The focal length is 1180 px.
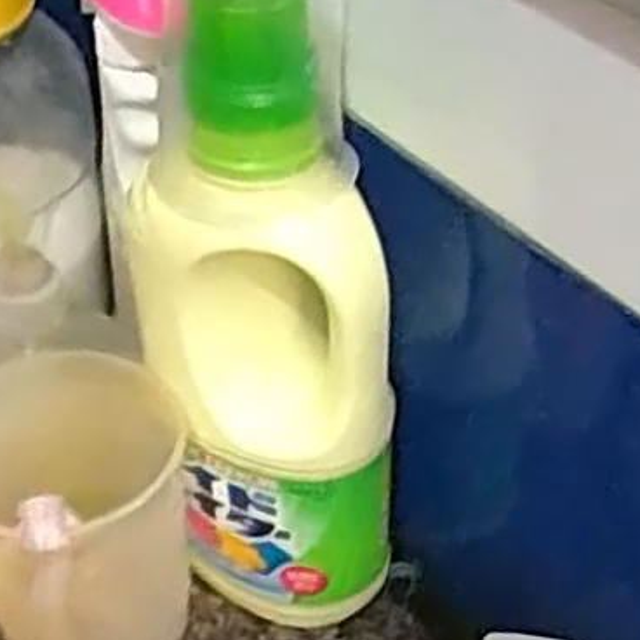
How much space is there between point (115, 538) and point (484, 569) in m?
0.153

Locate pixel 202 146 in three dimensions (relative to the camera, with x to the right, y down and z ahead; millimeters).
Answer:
(-37, -56, 399)

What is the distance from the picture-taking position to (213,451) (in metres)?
0.457

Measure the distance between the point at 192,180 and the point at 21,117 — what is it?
148 millimetres

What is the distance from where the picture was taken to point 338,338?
0.421m

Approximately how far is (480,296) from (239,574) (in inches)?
6.45

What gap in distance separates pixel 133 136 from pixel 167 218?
0.324 feet

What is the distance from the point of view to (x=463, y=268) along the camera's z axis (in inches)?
16.72

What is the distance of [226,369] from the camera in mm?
435

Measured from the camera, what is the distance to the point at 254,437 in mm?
444

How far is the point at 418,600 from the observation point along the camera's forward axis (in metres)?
0.513

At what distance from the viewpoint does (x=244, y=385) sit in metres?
0.437

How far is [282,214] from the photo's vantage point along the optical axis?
399mm

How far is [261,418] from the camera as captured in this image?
17.36 inches

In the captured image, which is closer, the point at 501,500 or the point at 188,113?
the point at 188,113

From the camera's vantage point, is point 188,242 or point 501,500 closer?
point 188,242

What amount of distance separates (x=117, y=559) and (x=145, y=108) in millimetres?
179

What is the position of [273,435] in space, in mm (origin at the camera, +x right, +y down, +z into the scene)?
(-17, 43, 443)

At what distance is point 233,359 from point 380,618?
151 mm

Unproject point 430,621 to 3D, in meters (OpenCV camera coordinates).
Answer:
(0.048, 0.132, 0.508)
